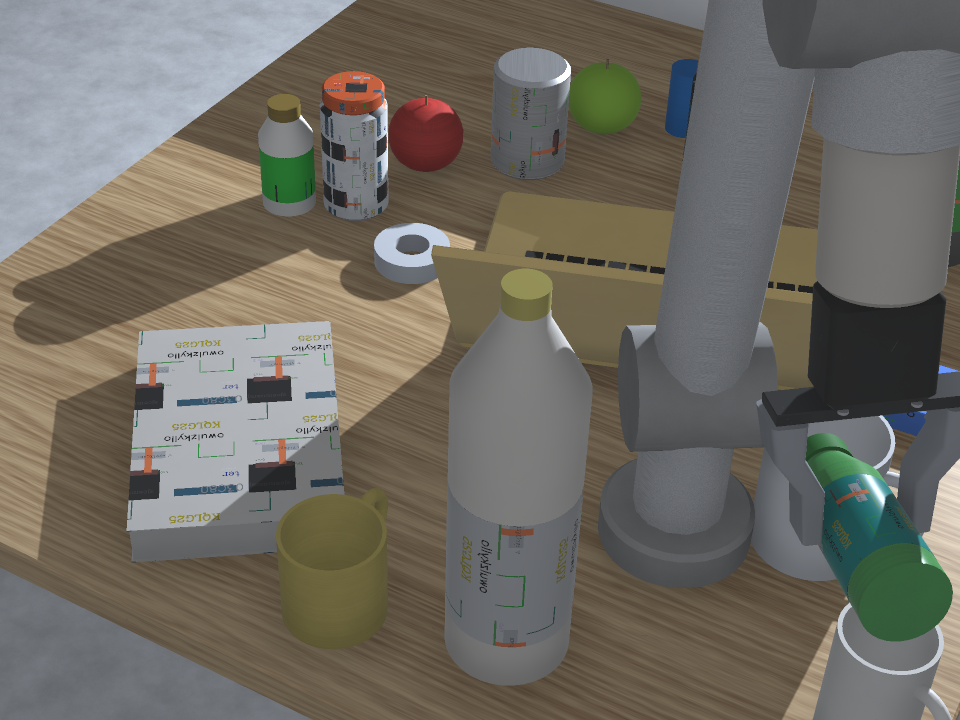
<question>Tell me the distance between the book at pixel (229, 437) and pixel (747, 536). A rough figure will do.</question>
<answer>40 cm</answer>
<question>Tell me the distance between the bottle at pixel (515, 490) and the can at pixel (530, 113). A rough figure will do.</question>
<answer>63 cm</answer>
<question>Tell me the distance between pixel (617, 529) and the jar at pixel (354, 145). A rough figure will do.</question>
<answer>48 cm</answer>
